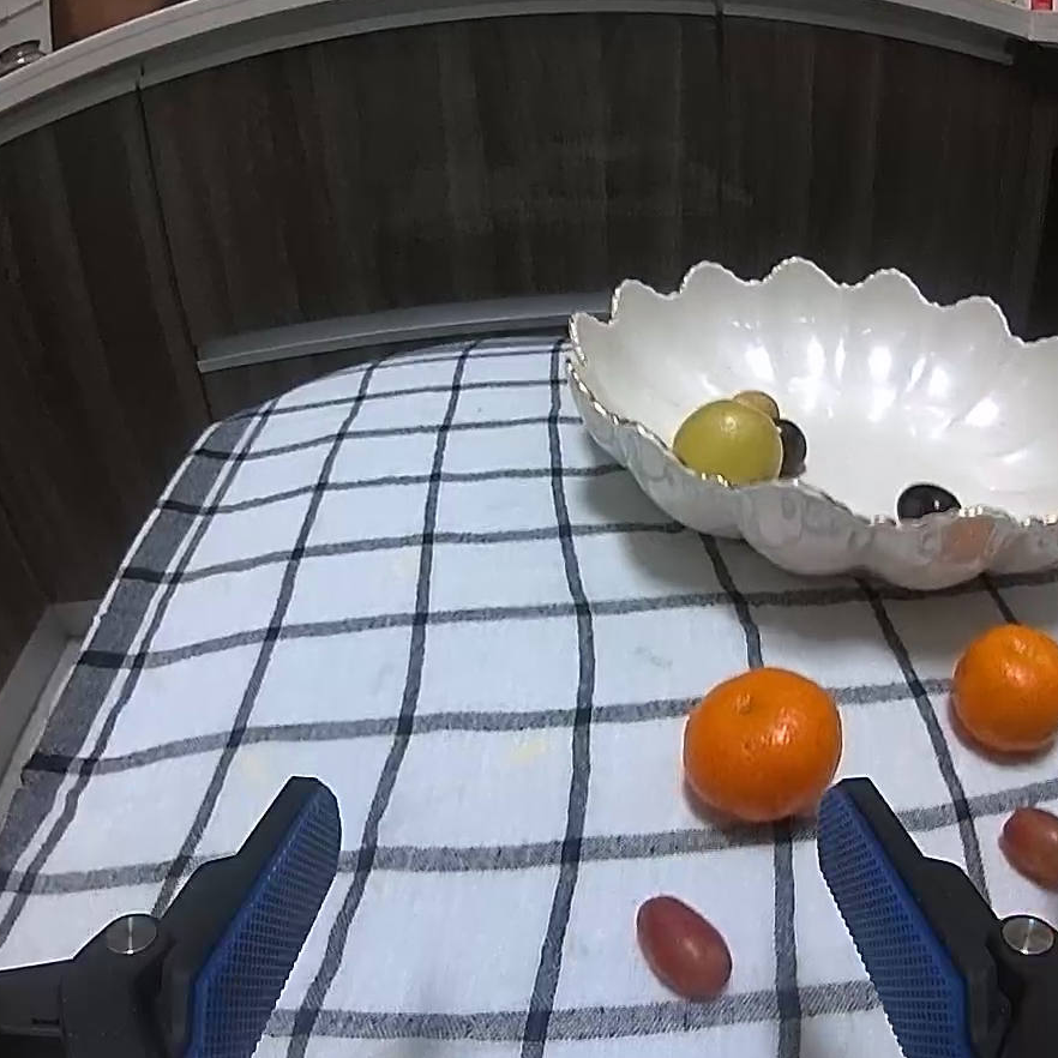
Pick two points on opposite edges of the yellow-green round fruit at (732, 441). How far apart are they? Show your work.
Physical size ≈ 4.5 cm
Edge pixels: (683, 424), (782, 458)
Size in pixels = √((782 − 683)² + (458 − 424)²) = 105 px
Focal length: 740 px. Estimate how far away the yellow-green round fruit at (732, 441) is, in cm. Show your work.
Depth = focal length × physical size ÷ size in pixels = 740 × 4.5 ÷ 105 = 31.7 cm
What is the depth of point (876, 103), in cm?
61.1
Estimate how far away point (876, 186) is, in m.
0.675
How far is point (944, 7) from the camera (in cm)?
51.3
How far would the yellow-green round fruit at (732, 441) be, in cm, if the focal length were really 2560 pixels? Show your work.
Depth = focal length × physical size ÷ size in pixels = 2560 × 4.5 ÷ 105 = 109.7 cm
